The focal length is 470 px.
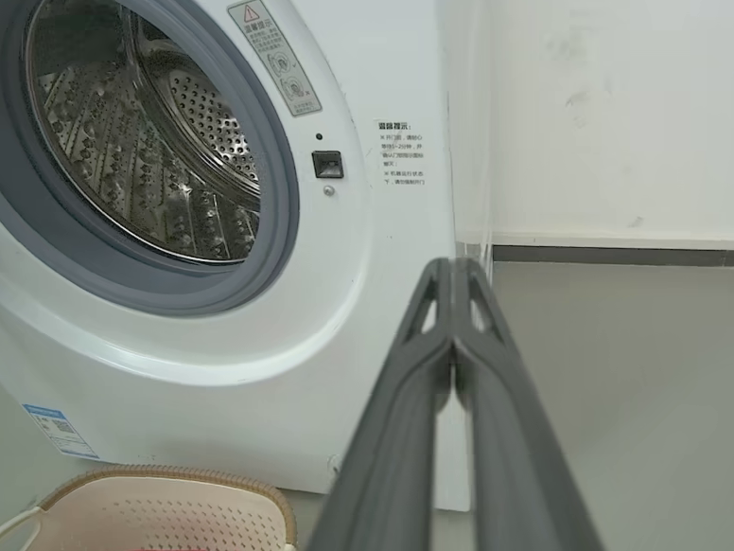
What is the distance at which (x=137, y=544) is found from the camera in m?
0.64

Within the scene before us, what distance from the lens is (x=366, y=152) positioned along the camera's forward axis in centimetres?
33.5

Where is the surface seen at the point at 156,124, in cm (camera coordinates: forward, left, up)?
(82.9, 34.9, 25.4)

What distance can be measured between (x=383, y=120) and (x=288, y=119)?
8.3 cm

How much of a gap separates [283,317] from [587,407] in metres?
0.50

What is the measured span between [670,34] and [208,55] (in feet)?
2.53

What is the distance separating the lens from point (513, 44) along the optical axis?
0.80 meters

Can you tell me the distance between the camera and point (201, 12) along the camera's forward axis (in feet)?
1.09

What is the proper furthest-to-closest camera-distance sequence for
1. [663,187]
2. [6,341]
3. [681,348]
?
[663,187] → [681,348] → [6,341]

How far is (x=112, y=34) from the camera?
709 millimetres

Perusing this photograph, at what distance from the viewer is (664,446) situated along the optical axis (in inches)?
24.49

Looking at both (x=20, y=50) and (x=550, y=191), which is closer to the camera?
(x=20, y=50)

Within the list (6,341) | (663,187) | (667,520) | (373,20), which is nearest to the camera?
(373,20)

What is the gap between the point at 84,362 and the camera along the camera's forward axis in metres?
0.60

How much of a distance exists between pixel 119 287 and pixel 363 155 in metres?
0.34

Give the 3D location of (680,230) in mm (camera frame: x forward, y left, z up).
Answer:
(883, -653, 92)

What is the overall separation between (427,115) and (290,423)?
15.59 inches

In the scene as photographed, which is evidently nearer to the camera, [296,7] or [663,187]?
[296,7]

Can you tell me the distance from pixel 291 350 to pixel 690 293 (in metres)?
0.80

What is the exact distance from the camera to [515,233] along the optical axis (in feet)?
3.33

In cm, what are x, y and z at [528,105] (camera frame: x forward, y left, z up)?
(85.3, -30.9, 33.0)

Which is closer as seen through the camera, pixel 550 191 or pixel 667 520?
pixel 667 520

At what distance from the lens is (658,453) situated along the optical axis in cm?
61.5
